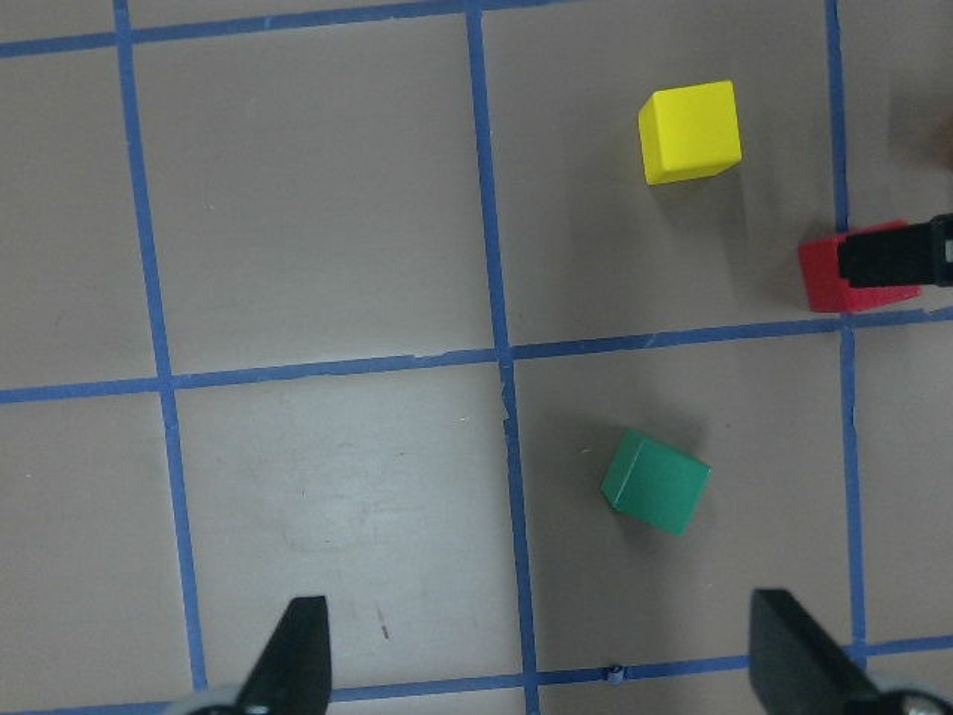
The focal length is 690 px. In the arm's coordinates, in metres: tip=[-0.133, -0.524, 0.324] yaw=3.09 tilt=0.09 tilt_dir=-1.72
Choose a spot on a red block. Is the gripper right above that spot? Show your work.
Red block: pixel (831, 294)
Where the gripper would land: (498, 430)
Offset right in the picture ≈ 0.217 m
Offset up in the picture ≈ 0.088 m
Picture right, in the arm's axes = (cos(yaw), sin(yaw)) = (cos(3.09), sin(3.09)) = (-0.999, 0.052)
Picture up, in the arm's axes = (-sin(yaw), cos(yaw)) = (-0.052, -0.999)
Move = offset right * picture right + offset up * picture up = 0.217 * (-0.999, 0.052) + 0.088 * (-0.052, -0.999) = (-0.221, -0.077) m
Target = tip + move = (-0.133, -0.524) + (-0.221, -0.077) = (-0.354, -0.601) m
Distance to move = sqrt((-0.221)^2 + (-0.077)^2) = 0.234 m
Lined up (within 0.02 m)? 0.234 >= 0.02, so no
